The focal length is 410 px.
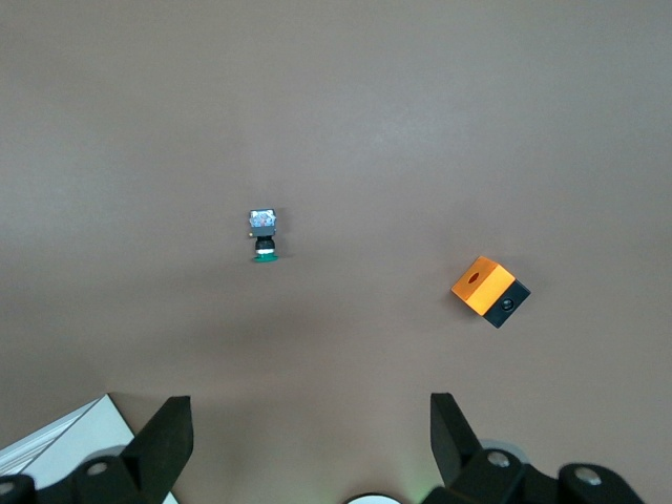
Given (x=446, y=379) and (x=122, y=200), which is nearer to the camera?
(x=122, y=200)

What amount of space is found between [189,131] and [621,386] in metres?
0.812

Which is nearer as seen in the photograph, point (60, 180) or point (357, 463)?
point (60, 180)

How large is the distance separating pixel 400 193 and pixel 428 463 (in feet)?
1.531

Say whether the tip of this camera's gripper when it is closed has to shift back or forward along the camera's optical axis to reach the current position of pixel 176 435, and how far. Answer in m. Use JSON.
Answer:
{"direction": "back", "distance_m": 0.026}

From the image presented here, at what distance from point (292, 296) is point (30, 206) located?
42.2 cm

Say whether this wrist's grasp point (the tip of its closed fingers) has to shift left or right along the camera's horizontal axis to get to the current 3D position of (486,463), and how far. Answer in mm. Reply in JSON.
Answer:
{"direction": "right", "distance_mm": 48}

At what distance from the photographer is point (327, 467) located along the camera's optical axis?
69.8cm

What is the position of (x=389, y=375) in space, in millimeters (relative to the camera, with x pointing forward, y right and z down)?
(670, 83, 201)

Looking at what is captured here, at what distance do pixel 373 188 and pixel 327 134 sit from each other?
105mm

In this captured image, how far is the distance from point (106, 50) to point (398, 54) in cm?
42.0

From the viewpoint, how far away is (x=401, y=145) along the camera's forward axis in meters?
0.609

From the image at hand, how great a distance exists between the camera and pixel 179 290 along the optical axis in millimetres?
640

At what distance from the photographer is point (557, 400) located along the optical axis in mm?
682

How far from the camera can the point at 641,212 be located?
24.76 inches

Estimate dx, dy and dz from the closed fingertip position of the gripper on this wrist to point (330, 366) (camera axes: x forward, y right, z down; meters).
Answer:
(0.502, -0.003, 0.126)

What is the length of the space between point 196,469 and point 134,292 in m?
0.325

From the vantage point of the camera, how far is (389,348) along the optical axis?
0.662 meters

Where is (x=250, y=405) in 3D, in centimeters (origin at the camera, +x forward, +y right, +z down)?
(67.5, -14.7, 25.4)

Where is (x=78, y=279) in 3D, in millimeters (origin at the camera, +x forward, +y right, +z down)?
(634, -410, 41)

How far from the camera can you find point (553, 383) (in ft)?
2.221

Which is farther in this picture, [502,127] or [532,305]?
[532,305]

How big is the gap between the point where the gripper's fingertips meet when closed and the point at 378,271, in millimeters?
483

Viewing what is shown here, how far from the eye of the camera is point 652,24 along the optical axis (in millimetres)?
583

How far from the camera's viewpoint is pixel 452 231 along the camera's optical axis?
63.1 centimetres
